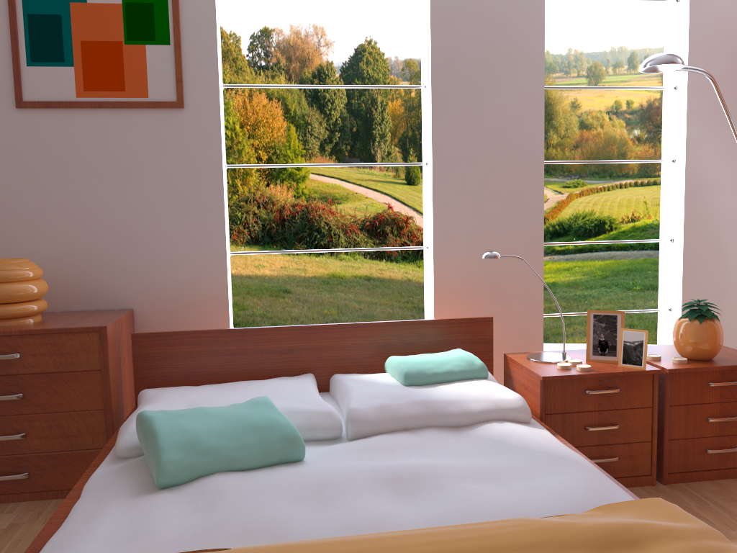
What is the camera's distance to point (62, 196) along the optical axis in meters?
2.58

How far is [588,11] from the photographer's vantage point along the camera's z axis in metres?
4.66

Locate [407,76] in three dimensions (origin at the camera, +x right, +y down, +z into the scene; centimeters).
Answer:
(29, -150, 478)

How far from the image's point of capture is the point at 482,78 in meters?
2.77

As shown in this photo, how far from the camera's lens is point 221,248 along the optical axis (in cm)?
269

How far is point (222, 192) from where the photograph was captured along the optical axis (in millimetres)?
2665

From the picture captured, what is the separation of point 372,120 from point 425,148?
2.01m

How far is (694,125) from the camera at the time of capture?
2928mm

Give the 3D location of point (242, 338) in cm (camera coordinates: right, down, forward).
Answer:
(-49, 24, 248)

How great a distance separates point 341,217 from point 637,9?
8.56ft

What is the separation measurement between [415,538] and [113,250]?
188 cm

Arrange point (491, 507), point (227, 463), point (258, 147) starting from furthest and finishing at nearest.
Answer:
point (258, 147), point (227, 463), point (491, 507)

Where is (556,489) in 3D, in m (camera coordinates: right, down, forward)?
(0.46, 0.52, 1.55)

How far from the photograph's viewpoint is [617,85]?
467 centimetres

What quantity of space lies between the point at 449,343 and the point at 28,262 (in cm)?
164

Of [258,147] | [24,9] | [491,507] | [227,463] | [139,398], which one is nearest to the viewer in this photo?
[491,507]

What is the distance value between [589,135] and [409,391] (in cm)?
332

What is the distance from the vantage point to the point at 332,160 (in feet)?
15.7

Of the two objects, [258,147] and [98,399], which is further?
[258,147]

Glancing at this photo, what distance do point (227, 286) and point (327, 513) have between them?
1416mm

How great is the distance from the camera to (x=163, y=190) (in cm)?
263

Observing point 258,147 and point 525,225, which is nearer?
point 525,225

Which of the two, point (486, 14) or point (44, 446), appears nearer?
point (44, 446)
